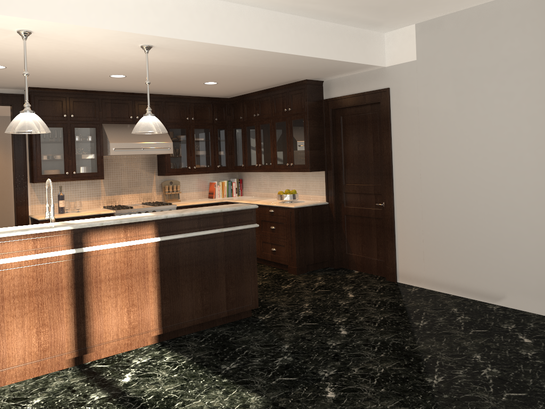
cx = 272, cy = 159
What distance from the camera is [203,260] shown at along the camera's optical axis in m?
4.22

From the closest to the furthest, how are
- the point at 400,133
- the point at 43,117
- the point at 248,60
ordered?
1. the point at 248,60
2. the point at 400,133
3. the point at 43,117

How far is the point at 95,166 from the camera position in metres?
6.60

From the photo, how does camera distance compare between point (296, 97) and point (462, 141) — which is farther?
point (296, 97)

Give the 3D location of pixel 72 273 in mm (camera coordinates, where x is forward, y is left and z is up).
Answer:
(3548, 1513, -856)

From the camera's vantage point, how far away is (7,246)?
3.29m

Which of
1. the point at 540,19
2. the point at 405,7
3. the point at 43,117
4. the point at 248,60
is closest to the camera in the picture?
the point at 540,19

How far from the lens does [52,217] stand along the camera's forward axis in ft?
12.7

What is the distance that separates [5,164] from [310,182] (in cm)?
633

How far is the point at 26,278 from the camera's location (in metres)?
3.36

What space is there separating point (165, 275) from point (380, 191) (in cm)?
301

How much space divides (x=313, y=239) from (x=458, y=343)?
9.17 feet

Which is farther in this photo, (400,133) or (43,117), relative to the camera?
(43,117)

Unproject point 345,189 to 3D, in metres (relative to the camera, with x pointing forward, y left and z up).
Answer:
(6.38, -0.99, -0.40)

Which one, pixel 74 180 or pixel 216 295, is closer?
pixel 216 295

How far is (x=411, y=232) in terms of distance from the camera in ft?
17.9

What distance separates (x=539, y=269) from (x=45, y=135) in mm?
5940

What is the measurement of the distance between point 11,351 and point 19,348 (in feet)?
0.17

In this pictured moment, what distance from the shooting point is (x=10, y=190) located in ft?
30.6

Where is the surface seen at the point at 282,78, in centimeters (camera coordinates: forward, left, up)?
(621, -14, 108)

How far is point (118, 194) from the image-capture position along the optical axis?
708cm

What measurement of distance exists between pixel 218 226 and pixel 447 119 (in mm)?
2692

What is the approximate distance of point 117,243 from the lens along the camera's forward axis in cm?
375
